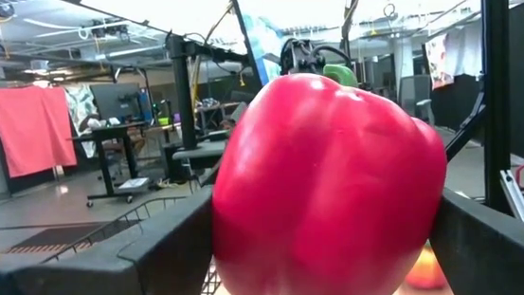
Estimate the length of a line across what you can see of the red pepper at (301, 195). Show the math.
Real size ≈ 6.7 cm
Endpoints: (219, 168), (426, 237)
Size in the image = √((426 − 219)² + (237 − 168)²) = 218 px
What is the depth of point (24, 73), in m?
4.92
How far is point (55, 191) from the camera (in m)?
4.75
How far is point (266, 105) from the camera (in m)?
0.09
